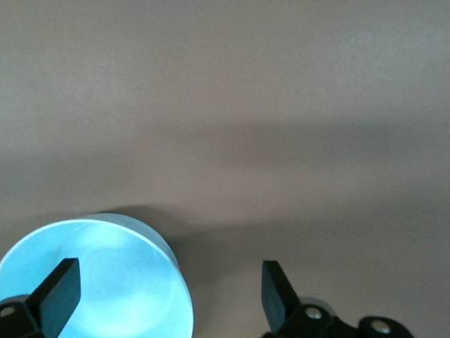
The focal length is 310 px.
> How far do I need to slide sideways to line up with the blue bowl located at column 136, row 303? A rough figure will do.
3 centimeters left.
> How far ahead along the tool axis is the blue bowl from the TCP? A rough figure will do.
5 centimeters.
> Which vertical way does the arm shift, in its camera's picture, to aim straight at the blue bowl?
Down.
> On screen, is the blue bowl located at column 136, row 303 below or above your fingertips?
Below.
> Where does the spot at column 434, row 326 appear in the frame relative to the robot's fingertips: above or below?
Below.
